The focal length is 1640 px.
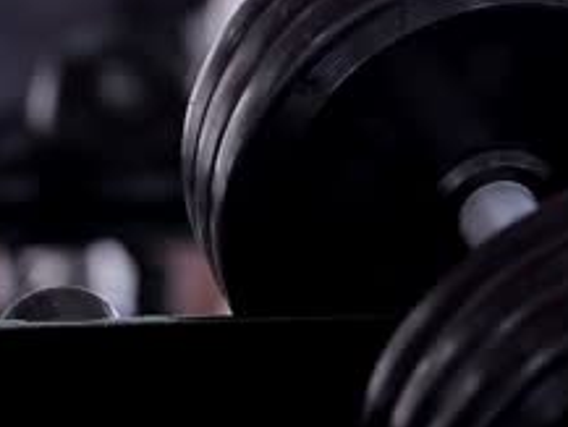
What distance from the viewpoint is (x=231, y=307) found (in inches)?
36.9

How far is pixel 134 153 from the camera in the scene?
3.13 metres

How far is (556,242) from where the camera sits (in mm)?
634

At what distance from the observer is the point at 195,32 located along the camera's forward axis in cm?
529

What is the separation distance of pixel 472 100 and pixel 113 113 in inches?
91.4

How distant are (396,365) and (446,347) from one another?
0.10ft

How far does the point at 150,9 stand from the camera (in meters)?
4.08

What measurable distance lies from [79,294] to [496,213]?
0.23 metres

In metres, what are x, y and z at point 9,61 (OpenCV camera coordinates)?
(-0.65, -0.36, 3.84)

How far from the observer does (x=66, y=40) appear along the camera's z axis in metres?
3.90

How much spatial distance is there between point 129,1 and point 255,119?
325 cm

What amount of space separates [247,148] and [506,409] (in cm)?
31

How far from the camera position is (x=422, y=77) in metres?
0.88

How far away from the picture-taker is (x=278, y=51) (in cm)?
87

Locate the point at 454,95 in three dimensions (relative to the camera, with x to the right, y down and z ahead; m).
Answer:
(0.09, -0.06, 0.89)

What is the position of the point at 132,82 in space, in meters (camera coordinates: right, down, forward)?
(-0.30, -0.26, 3.23)

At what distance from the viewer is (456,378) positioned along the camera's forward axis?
24.1 inches
